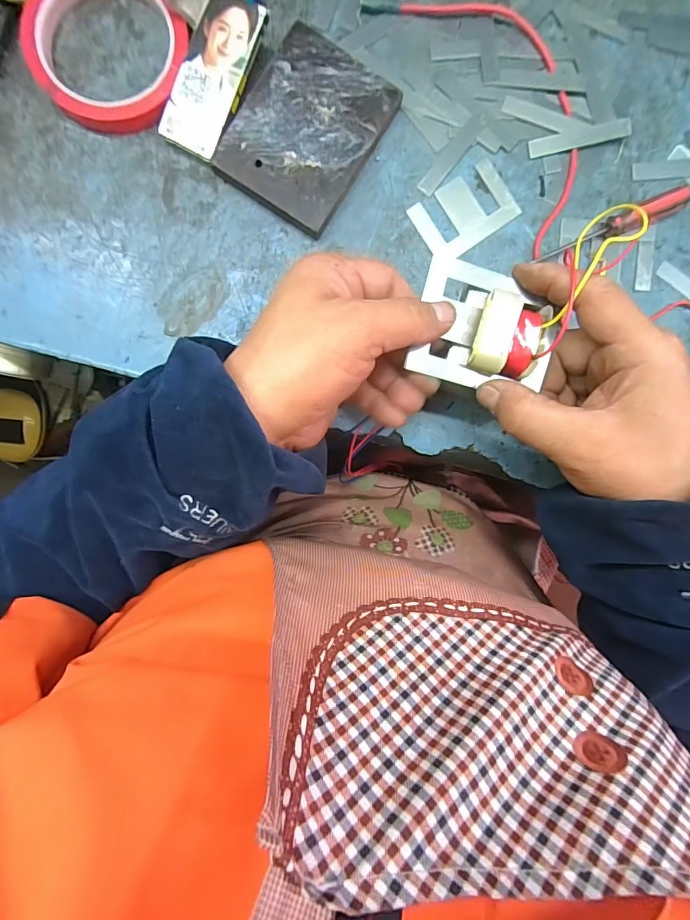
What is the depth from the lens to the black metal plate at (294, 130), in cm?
28.2
